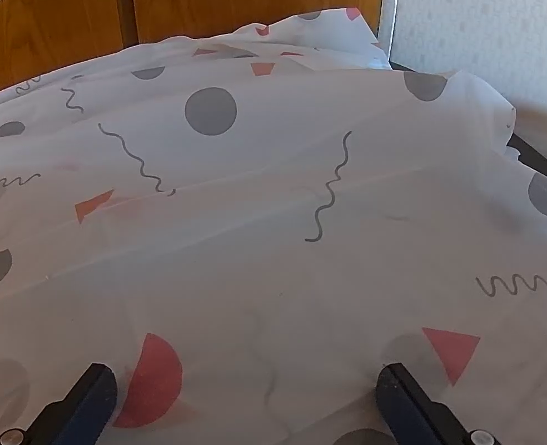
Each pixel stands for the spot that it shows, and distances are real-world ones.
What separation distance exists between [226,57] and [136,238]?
0.284 m

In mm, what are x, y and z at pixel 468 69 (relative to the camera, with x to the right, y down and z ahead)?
(274, -222, 390)

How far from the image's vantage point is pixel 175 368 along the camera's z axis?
10.8cm

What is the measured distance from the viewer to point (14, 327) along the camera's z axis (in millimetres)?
112

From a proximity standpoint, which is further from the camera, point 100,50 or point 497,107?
point 100,50

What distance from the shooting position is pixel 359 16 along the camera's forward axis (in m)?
0.326

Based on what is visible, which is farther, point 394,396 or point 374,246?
point 374,246

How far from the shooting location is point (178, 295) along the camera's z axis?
0.431ft

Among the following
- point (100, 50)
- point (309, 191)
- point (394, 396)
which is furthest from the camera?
point (100, 50)

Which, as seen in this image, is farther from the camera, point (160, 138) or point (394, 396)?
point (160, 138)

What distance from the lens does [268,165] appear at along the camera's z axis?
19.7 centimetres

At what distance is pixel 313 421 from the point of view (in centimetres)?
9.6

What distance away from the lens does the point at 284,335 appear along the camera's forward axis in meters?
0.121

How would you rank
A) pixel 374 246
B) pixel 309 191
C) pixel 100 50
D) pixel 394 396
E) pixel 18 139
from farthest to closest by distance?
1. pixel 100 50
2. pixel 18 139
3. pixel 309 191
4. pixel 374 246
5. pixel 394 396

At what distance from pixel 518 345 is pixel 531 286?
1.73 inches

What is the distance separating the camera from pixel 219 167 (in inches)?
7.69

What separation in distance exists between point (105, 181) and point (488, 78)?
18.34 inches

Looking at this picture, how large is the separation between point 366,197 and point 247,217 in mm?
65

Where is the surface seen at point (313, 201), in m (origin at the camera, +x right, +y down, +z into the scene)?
(0.021, -0.011, 0.176)

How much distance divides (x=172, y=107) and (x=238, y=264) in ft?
0.370

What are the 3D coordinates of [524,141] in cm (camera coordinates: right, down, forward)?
(29.3, -10.5, 31.4)

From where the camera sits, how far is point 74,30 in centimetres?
31.0
